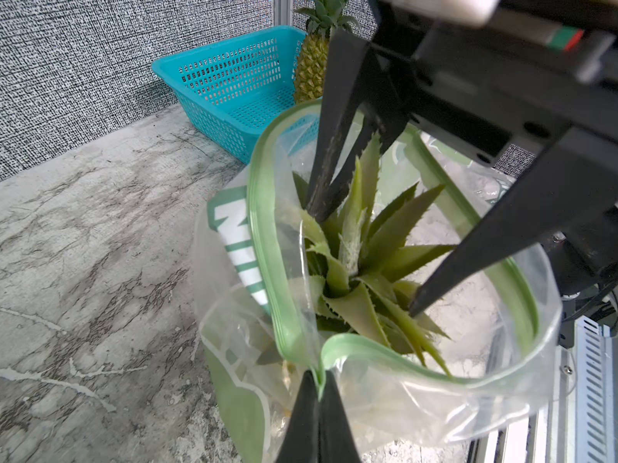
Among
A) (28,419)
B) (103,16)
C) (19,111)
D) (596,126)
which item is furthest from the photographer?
(103,16)

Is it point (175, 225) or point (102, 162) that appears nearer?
point (175, 225)

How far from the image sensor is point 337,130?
0.389 feet

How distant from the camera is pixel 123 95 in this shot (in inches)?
19.73

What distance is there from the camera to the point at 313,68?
0.479 meters

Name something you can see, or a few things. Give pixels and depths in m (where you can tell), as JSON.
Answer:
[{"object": "pineapple", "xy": [352, 308]}, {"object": "zip-top bag", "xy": [267, 248]}, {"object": "counter", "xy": [54, 280], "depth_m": 0.313}]

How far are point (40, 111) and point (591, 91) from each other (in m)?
0.632

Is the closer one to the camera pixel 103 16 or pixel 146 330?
pixel 146 330

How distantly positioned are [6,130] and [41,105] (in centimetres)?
5.9

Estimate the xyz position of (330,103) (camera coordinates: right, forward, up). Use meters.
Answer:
(0.010, 0.117, 0.054)

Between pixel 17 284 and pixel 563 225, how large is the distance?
0.474 metres

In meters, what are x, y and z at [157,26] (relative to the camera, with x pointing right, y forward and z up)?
(-0.287, 0.503, 0.364)

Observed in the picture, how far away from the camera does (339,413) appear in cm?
7.2

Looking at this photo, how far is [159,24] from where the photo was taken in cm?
50.4

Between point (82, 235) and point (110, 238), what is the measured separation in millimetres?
36

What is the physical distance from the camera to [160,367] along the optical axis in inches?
10.89

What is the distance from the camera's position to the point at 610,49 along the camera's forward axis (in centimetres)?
6.2

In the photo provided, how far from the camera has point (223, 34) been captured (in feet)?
2.020
